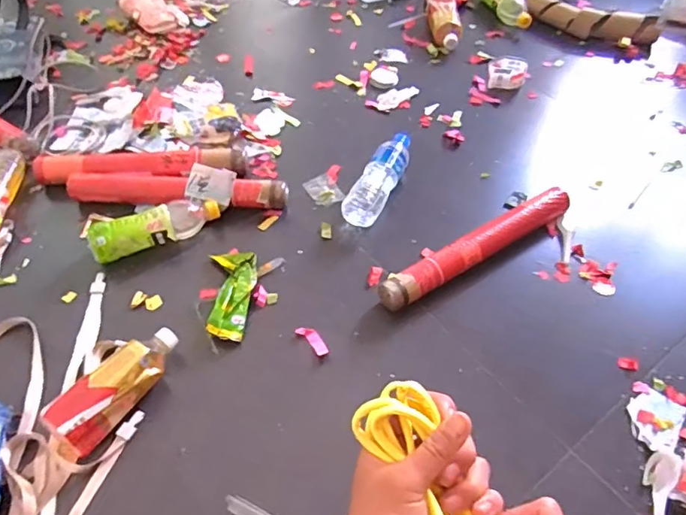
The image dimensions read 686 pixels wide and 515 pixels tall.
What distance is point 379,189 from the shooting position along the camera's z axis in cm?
88.6

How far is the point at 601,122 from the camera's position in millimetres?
1043

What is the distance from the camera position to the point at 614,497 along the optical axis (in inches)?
24.67

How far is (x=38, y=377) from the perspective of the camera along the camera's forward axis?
722 mm

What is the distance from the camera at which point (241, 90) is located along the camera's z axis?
113.9cm

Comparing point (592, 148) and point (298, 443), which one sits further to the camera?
point (592, 148)

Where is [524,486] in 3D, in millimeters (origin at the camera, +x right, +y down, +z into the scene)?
(219, 277, 638)

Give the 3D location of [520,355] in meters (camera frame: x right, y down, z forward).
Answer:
(0.251, 0.139, 0.752)

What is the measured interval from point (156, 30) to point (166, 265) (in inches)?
27.22

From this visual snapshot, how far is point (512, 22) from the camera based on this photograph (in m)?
1.251

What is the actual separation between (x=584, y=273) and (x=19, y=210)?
944 mm

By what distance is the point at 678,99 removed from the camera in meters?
1.094

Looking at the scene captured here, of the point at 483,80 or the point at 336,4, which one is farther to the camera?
the point at 336,4

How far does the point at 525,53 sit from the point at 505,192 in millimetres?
457

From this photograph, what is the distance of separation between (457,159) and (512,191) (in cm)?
12.1

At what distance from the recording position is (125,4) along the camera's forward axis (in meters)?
1.281

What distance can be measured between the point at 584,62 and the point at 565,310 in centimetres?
66.8

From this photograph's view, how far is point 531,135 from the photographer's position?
1028 mm

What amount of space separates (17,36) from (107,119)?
0.358 meters

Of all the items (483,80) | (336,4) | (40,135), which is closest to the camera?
(40,135)

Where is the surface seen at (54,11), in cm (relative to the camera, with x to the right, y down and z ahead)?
(-72.0, -61.2, 135.3)

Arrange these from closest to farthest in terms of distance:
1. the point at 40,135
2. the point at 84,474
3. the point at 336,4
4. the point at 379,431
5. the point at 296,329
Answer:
the point at 379,431
the point at 84,474
the point at 296,329
the point at 40,135
the point at 336,4
